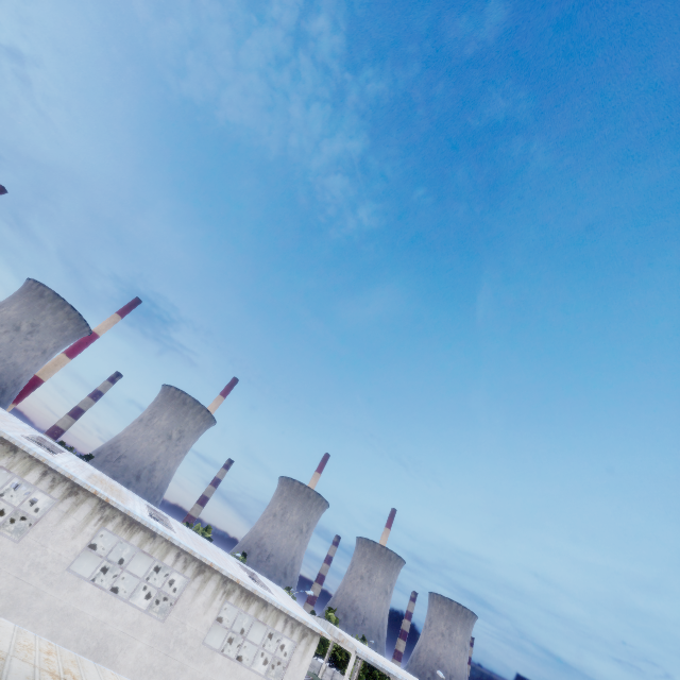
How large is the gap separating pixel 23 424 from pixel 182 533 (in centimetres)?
1253

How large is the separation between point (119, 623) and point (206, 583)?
4124 millimetres

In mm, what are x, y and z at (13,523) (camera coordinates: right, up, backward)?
(-25780, -14462, -26828)

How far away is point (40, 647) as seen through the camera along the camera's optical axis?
8.09 meters

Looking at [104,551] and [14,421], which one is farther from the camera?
[104,551]

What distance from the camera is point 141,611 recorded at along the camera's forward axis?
17.3m

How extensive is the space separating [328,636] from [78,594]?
1456 cm

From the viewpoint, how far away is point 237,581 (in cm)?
1966

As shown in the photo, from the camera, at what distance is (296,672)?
2030 centimetres

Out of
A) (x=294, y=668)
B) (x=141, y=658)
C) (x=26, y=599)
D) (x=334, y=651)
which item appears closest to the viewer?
(x=26, y=599)

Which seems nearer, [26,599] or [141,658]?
[26,599]

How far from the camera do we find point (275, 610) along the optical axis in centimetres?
2067

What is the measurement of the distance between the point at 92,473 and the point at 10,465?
593 cm

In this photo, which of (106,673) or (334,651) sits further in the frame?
(334,651)

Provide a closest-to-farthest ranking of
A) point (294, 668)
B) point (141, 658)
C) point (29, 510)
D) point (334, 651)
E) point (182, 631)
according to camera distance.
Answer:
point (141, 658), point (182, 631), point (294, 668), point (29, 510), point (334, 651)

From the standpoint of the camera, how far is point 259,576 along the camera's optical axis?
26.8 metres

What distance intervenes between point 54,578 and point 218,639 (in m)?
19.7

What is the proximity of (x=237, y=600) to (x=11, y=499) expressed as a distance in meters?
21.6

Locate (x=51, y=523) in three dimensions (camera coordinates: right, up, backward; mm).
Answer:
(-13906, -8836, -16391)

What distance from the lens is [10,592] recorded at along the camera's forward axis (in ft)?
49.2

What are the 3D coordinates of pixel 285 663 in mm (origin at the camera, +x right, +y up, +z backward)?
(-3541, -20934, -22000)

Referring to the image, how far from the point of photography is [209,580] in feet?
63.2

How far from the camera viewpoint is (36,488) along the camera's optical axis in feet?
54.2
